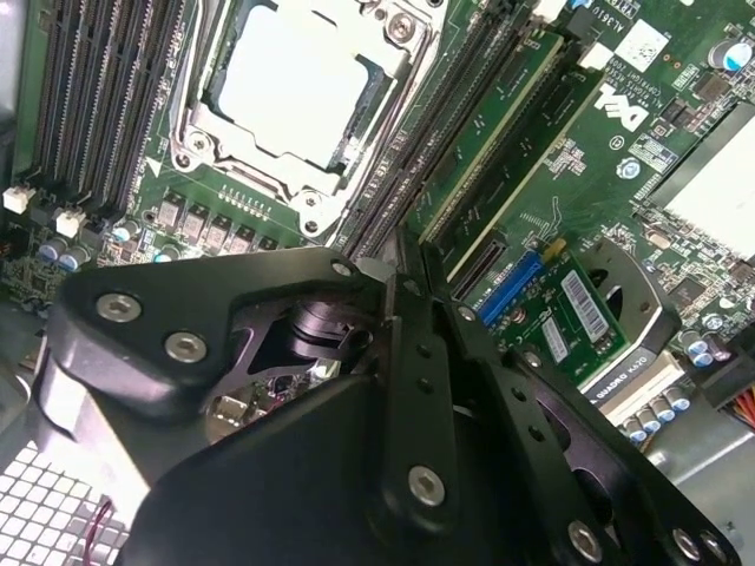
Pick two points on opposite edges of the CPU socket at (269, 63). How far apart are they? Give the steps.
Physical span ≈ 7.4 cm
Endpoints: (197, 26), (394, 129)
Apparent span = √((394 - 197)² + (129 - 26)²) = 222 px
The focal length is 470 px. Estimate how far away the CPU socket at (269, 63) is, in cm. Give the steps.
Distance = focal length × physical span / apparent span = 470 × 7.4 / 222 = 15.7 cm
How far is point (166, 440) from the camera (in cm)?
6.7
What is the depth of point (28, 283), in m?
0.22
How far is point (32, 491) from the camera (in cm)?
31.9
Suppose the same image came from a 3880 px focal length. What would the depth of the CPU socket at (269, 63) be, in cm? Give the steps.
Distance = focal length × physical span / apparent span = 3880 × 7.4 / 222 = 129.3 cm
